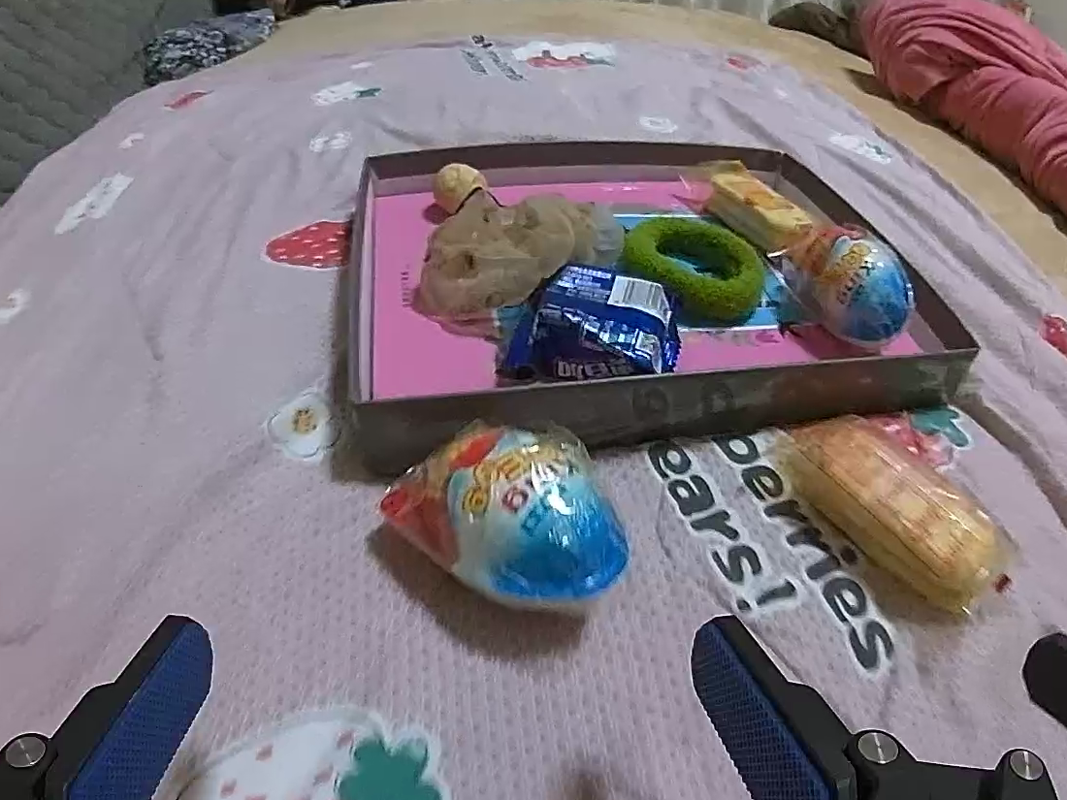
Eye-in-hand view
With depth measured from the camera, does `depth(the toy egg at (846,278)) > depth(the snack packet at (512,511))` hold?
Answer:
yes
To keep a tool well away from the toy egg at (846,278), on which side of the snack packet at (512,511) should it wait, left or right in the image?
Answer:
left
Pick the item nearer the photo's right edge: the snack packet at (512,511) or the toy egg at (846,278)?
Answer:
the toy egg
If this scene were split into depth-ordered layers for compositing, would the layer for the toy egg at (846,278) sit below the layer for the snack packet at (512,511)?
Answer:
yes
